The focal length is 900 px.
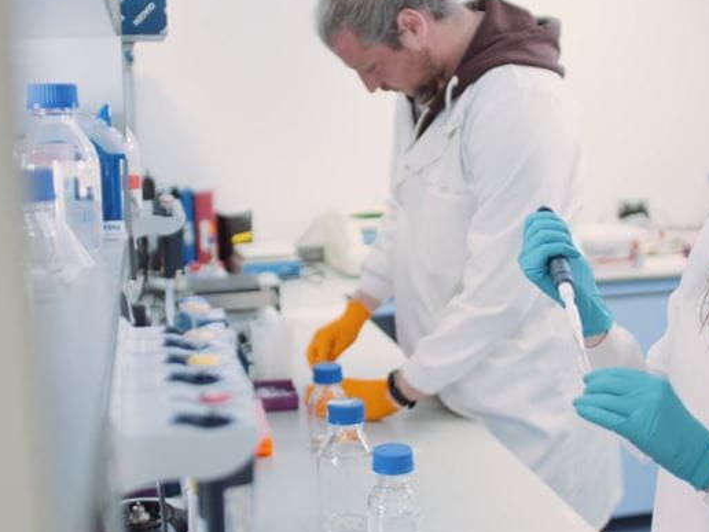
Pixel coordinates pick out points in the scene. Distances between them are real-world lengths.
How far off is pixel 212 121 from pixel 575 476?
6.94 feet

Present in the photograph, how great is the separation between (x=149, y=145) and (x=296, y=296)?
0.91m

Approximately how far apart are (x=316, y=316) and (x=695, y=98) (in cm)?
215

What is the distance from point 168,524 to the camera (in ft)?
3.70

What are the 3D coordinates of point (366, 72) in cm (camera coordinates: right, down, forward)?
(3, -45, 208)

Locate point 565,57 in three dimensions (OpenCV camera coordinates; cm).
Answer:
(89, -88, 377)

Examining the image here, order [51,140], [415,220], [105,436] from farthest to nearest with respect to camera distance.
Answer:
[415,220], [51,140], [105,436]

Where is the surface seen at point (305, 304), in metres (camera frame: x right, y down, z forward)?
(-0.16, 0.13, 2.96)

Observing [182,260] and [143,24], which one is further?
[182,260]

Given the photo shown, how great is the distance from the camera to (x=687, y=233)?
12.7 feet

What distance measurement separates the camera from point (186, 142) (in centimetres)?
352

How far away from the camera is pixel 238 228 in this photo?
347cm

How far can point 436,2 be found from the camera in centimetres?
198

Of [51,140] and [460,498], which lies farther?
[460,498]

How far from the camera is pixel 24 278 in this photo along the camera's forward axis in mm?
386

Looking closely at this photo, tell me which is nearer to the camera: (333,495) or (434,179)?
(333,495)

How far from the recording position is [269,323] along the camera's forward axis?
6.83 ft

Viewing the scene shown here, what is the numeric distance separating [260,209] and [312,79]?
1.86ft

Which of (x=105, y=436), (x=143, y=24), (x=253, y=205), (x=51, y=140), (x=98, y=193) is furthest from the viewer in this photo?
(x=253, y=205)

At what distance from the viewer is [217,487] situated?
1.13 m

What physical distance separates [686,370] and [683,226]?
2.84 metres

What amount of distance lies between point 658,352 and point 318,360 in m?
0.99

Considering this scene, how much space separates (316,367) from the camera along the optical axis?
170 centimetres
